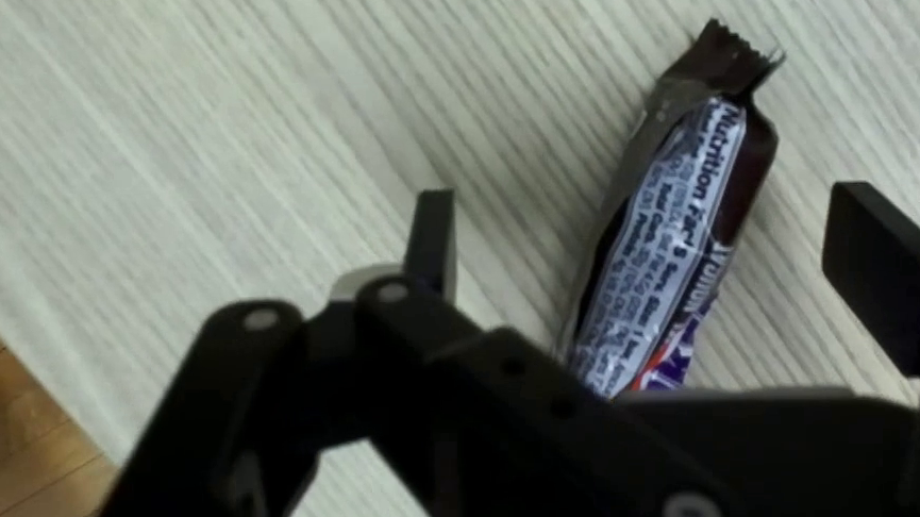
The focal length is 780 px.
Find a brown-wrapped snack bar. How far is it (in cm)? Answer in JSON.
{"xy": [691, 171], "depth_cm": 15.2}
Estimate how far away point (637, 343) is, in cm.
15.6
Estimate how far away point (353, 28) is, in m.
0.18
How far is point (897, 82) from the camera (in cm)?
18.3
